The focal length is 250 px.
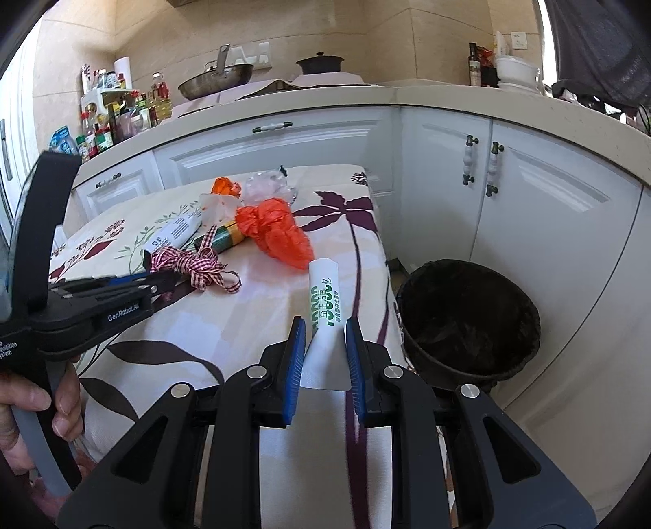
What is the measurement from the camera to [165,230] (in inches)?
9.34

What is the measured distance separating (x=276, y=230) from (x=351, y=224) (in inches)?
3.68

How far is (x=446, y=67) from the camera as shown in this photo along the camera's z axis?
66.1 cm

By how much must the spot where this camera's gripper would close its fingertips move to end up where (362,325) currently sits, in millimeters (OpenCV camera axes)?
(21, 3, 24)

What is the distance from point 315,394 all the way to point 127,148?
0.857 metres

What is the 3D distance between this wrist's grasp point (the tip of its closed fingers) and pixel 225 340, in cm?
7.3

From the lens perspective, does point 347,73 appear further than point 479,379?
Yes

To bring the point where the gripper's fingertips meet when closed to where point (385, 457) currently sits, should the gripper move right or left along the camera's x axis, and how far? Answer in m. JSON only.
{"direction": "right", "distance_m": 0.026}

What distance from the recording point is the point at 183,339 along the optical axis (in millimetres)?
152

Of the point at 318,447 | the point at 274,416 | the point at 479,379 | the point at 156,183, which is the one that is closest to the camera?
the point at 274,416

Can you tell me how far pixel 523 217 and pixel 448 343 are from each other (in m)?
0.303

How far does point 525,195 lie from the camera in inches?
13.80

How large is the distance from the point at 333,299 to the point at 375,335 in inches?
1.38

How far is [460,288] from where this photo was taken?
476 mm

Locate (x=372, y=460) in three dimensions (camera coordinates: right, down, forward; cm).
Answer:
(2.1, 8.9, 8.6)

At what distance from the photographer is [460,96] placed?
1.301 feet

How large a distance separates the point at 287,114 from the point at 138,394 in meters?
0.738

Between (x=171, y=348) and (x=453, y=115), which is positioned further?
(x=453, y=115)

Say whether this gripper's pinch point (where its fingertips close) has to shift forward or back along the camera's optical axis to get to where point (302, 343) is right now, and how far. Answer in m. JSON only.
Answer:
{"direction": "back", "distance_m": 0.020}

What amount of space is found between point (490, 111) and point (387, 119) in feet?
1.403

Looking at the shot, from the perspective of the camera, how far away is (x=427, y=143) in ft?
2.054

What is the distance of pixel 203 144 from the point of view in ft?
2.057

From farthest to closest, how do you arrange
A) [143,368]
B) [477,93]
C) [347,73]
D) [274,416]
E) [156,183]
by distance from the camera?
[347,73]
[156,183]
[477,93]
[143,368]
[274,416]

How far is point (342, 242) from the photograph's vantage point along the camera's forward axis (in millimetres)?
232

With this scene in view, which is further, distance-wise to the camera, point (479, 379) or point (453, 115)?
point (453, 115)

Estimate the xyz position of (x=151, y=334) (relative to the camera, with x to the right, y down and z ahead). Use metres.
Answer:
(-0.137, 0.056, 0.155)

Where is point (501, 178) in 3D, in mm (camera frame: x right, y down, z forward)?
(356, -171, 402)
